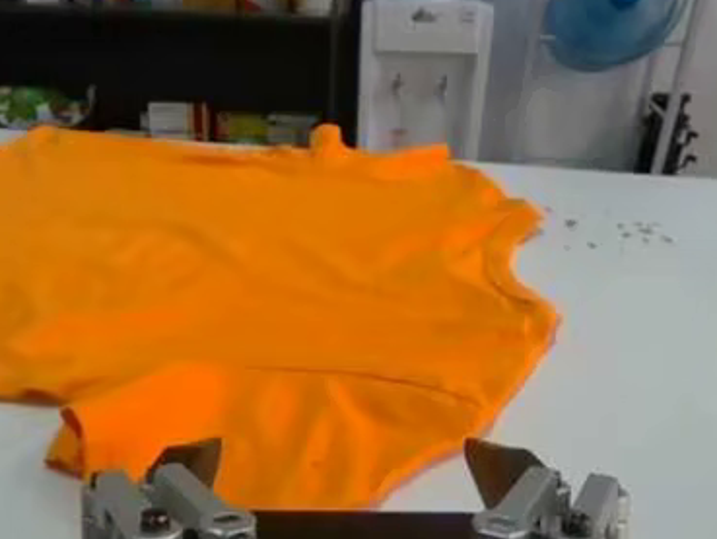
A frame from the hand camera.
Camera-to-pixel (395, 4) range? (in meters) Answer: That's 1.468 meters.
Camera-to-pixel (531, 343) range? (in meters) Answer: That's 0.352 meters.
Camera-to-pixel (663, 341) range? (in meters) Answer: That's 0.366 meters.
